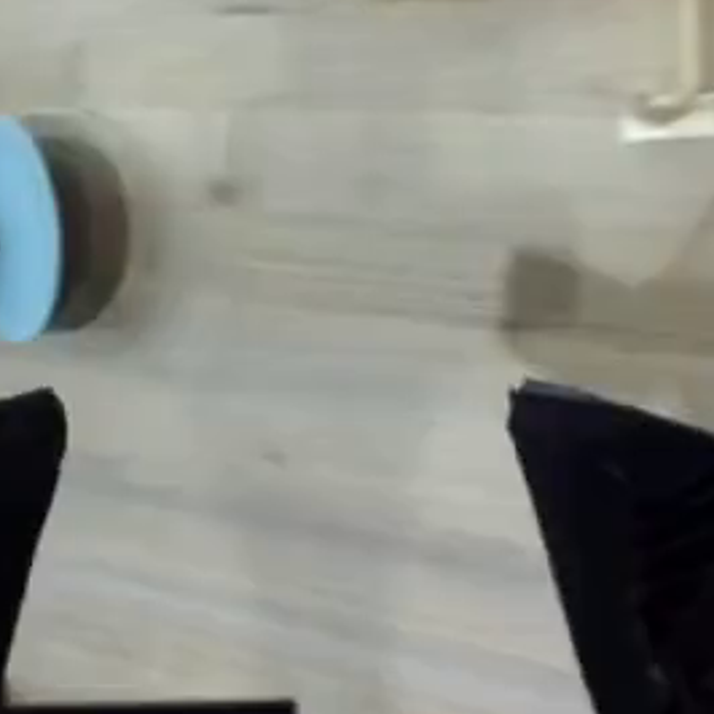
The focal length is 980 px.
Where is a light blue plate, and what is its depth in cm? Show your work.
Position in the image: (9, 194)
Endpoints: (4, 118), (21, 343)
Apparent span = √((21 − 4)² + (343 − 118)²) = 226 px
Physical span ≈ 11.7 cm
Depth = focal length × physical span / apparent span = 980 × 11.7 / 226 = 50.7 cm
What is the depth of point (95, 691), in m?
0.556
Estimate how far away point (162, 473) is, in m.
0.509
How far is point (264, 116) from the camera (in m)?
0.452
